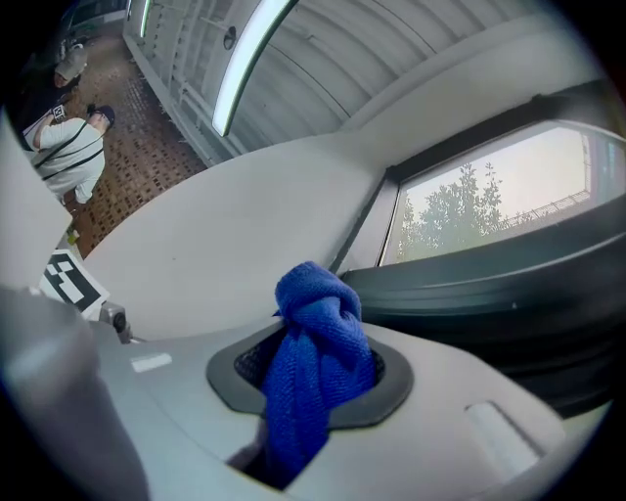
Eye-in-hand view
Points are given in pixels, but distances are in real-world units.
As the crow flies, the spot at pixel x=373, y=334 to the spot at pixel x=273, y=211 is 0.230m.
Relative to the camera, the spot at pixel x=273, y=211 sits at a depth of 0.247m.
Of the spot at pixel x=250, y=246 and the spot at pixel x=373, y=334, the shallower in depth is the spot at pixel x=373, y=334.
